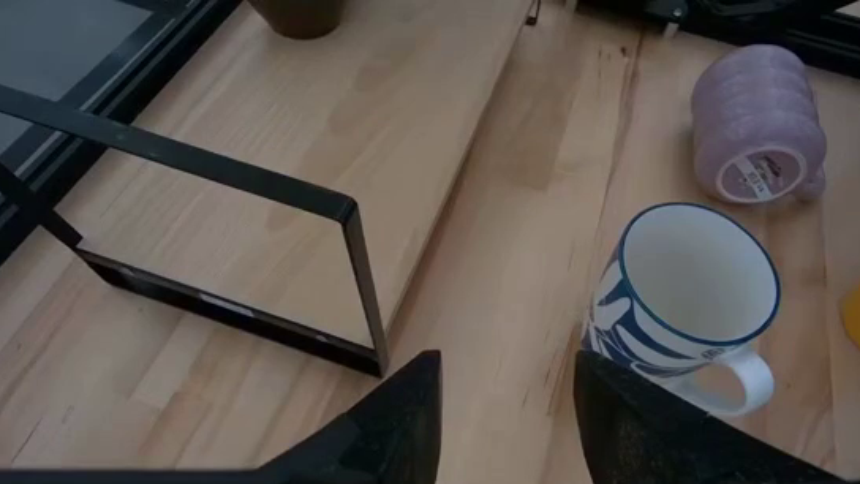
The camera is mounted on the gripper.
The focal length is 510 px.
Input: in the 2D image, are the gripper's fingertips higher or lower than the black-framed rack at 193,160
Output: In the 2D image, the gripper's fingertips appear lower than the black-framed rack at 193,160.
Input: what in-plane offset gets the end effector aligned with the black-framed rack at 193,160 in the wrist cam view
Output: Roughly 10.7 cm to the left and 3.7 cm up.
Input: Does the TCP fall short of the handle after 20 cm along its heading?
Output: no
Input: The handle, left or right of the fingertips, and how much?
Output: Roughly 12.3 cm to the right.
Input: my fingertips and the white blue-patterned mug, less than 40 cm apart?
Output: yes
